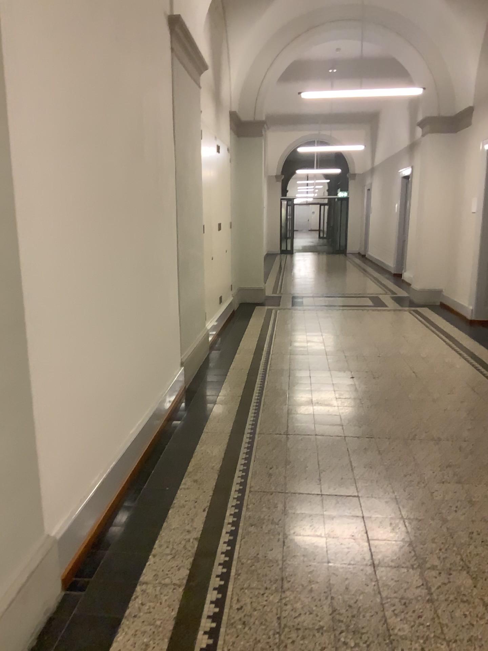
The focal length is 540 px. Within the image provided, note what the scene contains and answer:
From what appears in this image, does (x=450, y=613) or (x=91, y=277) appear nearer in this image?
(x=450, y=613)

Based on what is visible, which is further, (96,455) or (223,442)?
(223,442)

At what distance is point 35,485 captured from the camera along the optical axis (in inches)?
79.4

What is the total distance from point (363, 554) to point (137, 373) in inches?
69.9

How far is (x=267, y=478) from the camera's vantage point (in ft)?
10.3

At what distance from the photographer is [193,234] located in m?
4.86

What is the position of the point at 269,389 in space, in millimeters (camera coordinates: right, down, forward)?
(230, 616, 4691)

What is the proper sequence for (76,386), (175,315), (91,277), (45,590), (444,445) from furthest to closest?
(175,315) > (444,445) > (91,277) > (76,386) > (45,590)

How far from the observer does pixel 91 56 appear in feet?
8.33

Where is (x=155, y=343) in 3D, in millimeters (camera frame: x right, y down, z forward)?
(-642, 182, 3934)

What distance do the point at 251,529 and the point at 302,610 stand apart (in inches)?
23.1

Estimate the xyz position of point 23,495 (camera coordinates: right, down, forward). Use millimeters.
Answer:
(-785, 633, 1920)

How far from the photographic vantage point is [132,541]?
253 cm

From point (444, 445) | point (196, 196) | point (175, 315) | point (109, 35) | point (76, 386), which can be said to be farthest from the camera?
point (196, 196)

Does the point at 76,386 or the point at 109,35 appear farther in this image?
the point at 109,35

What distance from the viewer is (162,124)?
3.82 meters

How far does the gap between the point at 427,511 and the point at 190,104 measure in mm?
3770

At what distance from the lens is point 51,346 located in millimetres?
2135

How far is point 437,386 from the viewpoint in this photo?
4766 millimetres

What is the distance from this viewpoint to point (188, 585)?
2229 mm

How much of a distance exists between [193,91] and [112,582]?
13.4ft

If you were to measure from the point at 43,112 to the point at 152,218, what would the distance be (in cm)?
170

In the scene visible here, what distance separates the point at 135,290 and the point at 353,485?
5.76 feet
